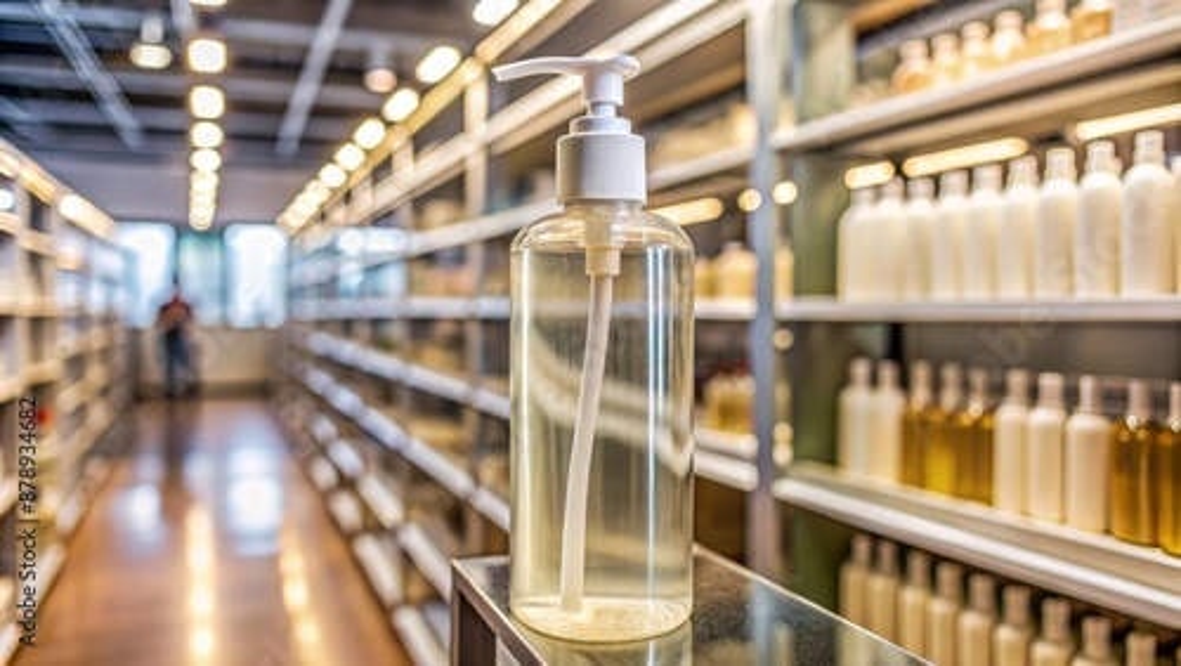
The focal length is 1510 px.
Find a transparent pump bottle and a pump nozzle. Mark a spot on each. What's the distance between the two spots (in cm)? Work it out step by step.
Transparent pump bottle: at (601, 388), depth ≈ 52.5 cm
Pump nozzle: at (596, 131), depth ≈ 53.3 cm
Gap in the image plane ≈ 9.1 cm
Depth gap = 53.3 - 52.5 = 0.8 cm
Straight-line distance = sqrt(gap in the image plane^2 + depth gap^2) = sqrt(9.1^2 + 0.8^2) = 9.1 cm
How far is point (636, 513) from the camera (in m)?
0.54
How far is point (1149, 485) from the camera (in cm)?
70.9
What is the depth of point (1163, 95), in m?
0.77
